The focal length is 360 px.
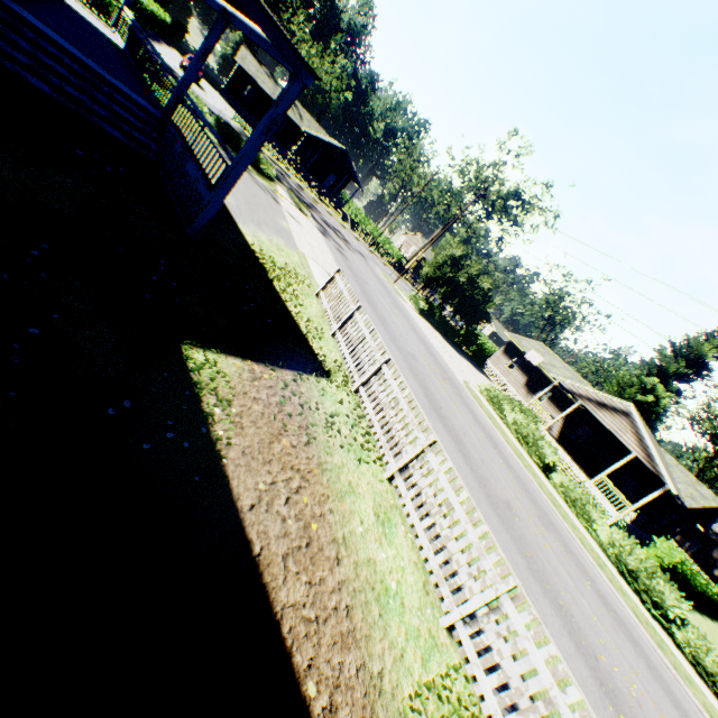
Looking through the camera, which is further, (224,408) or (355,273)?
(355,273)

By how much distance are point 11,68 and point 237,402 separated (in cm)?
874

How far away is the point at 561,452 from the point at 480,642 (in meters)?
26.1

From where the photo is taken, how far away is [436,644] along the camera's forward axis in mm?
4867

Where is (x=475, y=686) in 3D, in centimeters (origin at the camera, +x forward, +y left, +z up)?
(469, -152, -427)

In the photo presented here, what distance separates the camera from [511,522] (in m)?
10.6

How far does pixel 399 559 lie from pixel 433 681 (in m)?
1.50

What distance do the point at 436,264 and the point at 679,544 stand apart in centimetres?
6141

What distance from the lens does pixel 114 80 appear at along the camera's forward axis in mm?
9516

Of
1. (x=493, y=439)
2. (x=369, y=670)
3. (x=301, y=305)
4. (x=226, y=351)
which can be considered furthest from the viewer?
(x=493, y=439)

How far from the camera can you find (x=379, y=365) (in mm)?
8609

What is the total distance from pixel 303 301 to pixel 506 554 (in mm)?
8776

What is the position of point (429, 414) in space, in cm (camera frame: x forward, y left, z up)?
(1245, -243, -193)

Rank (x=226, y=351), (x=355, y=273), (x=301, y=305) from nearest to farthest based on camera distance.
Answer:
(x=226, y=351) → (x=301, y=305) → (x=355, y=273)

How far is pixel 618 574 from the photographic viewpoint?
15625 millimetres

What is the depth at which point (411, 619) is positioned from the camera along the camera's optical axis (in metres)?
4.84

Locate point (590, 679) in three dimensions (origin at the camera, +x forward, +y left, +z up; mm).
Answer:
(7324, -4726, -6535)

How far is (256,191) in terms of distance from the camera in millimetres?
18469

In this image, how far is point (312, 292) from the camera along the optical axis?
12.7m

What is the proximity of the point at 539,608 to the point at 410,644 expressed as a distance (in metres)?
5.12

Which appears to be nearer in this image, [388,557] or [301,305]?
[388,557]

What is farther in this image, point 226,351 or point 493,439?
point 493,439

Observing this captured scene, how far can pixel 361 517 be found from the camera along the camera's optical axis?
5.64 meters
